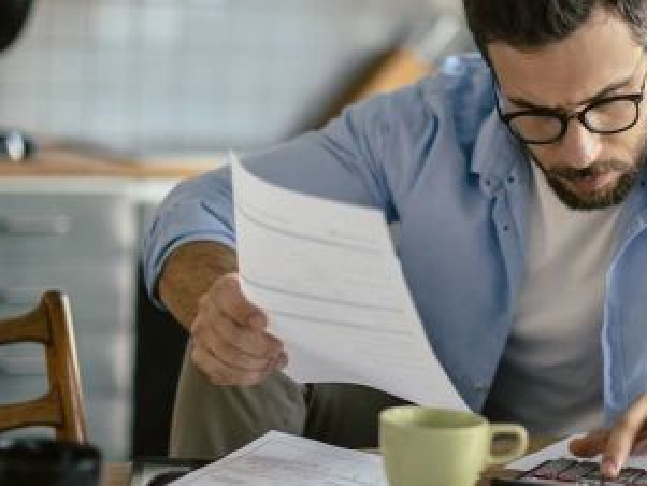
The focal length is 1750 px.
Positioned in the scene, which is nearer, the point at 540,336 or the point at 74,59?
the point at 540,336

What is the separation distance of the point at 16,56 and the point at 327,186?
7.40 ft

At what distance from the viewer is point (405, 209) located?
2110 mm

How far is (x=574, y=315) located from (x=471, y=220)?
0.16 meters

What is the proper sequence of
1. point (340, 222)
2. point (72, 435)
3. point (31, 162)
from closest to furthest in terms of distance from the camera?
1. point (340, 222)
2. point (72, 435)
3. point (31, 162)

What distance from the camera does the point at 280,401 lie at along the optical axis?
6.55 ft

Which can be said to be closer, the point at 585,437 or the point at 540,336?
the point at 585,437

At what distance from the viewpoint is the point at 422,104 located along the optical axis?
2.15m

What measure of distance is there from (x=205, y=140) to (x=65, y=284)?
83 centimetres

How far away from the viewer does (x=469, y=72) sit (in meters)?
2.18

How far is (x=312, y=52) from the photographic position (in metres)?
4.55

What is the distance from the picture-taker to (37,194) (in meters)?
3.72

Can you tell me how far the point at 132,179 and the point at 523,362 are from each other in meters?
1.87

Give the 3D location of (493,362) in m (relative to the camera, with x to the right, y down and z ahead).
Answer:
(0.19, 0.14, 1.98)

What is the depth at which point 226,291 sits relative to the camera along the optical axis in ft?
5.46

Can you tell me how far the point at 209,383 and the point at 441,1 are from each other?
9.36ft

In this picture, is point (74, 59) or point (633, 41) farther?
point (74, 59)

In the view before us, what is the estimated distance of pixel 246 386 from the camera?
176 centimetres

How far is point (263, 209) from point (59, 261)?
7.45 ft

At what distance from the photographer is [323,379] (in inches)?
65.8

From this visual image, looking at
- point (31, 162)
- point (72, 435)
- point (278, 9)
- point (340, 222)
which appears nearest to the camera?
point (340, 222)

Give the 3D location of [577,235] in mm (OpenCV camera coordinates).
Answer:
(303, -9, 2080)

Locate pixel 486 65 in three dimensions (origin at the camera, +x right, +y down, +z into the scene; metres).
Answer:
(0.19, -0.21, 2.08)
